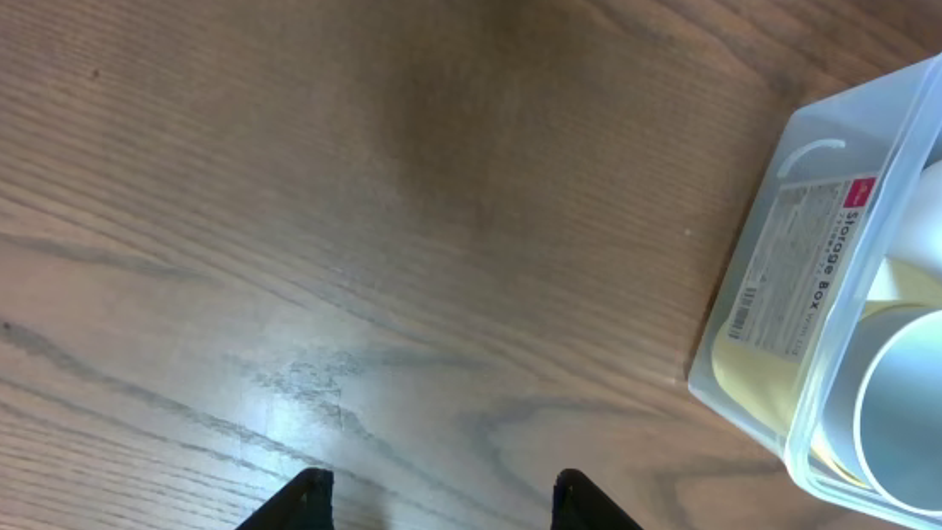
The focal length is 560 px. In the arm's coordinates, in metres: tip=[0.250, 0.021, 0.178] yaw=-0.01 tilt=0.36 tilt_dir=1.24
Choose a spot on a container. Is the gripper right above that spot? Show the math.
Container: pixel (862, 138)
Spot straight below the gripper: (387, 328)
Offset right in the image ≈ 0.181 m
Offset up in the image ≈ 0.086 m
Image right, in the arm's axes = (cos(yaw), sin(yaw)) = (cos(-0.01), sin(-0.01)) = (1.000, -0.010)
Image up, in the arm's axes = (-sin(yaw), cos(yaw)) = (0.010, 1.000)
Move = offset right · image right + offset up · image up = 0.181 · (1.000, -0.010) + 0.086 · (0.010, 1.000) = (0.182, 0.084) m
Goal = tip + move = (0.250, 0.021) + (0.182, 0.084) = (0.432, 0.105) m
Length of the move = √(0.182² + 0.084²) = 0.200 m
Lined up (within 0.02 m)? 0.200 ≥ 0.02, so no
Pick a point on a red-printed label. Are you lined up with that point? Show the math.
Red-printed label: pixel (862, 184)
Spot straight below the gripper: (387, 328)
Offset right in the image ≈ 0.168 m
Offset up in the image ≈ 0.067 m
Image right, in the arm's axes = (cos(yaw), sin(yaw)) = (cos(-0.01), sin(-0.01)) = (1.000, -0.010)
Image up, in the arm's axes = (-sin(yaw), cos(yaw)) = (0.010, 1.000)
Move = offset right · image right + offset up · image up = 0.168 · (1.000, -0.010) + 0.067 · (0.010, 1.000) = (0.169, 0.065) m
Goal = tip + move = (0.250, 0.021) + (0.169, 0.065) = (0.419, 0.086) m
Length of the move = √(0.169² + 0.065²) = 0.181 m
Lined up (within 0.02 m)? 0.181 ≥ 0.02, so no
